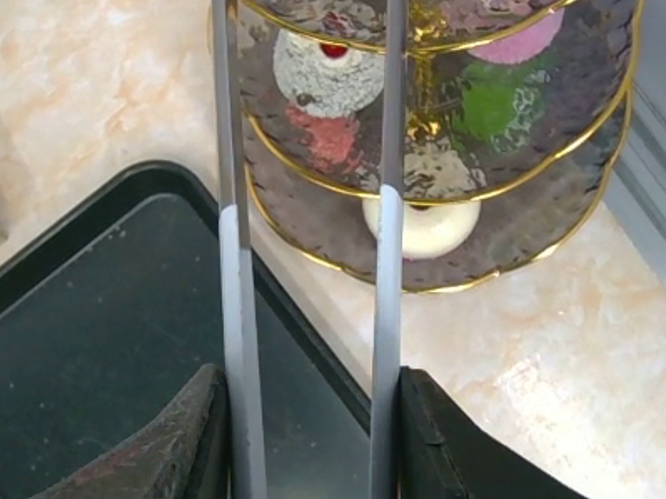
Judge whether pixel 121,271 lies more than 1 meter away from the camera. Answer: no
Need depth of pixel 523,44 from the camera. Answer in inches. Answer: 13.3 inches
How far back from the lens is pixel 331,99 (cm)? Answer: 33.8 centimeters
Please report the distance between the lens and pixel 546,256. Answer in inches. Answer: 15.9 inches
